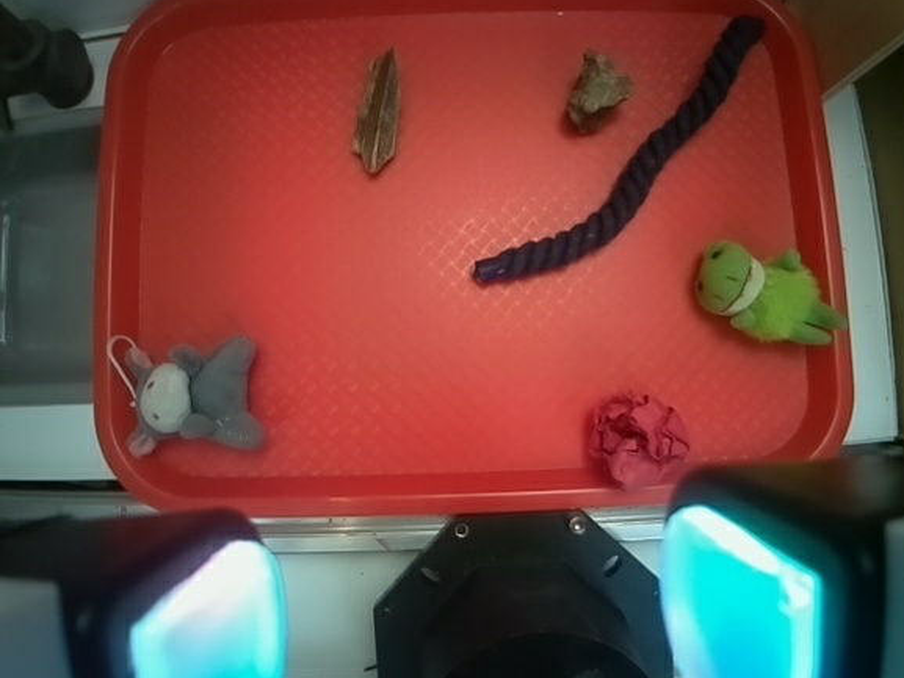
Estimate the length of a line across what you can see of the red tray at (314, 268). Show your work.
Physical size: about 40.0 cm
Opposite edges: (97, 250), (836, 232)
Apparent size = sqrt((836 - 97)^2 + (250 - 232)^2) = 739 px
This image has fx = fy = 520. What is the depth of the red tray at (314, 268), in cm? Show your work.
Distance = focal length * physical size / apparent size = 520 * 40.0 / 739 = 28.1 cm
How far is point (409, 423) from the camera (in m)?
0.273
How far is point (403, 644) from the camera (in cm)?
24.4
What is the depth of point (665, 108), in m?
0.293
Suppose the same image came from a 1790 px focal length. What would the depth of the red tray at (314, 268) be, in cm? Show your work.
Distance = focal length * physical size / apparent size = 1790 * 40.0 / 739 = 96.9 cm
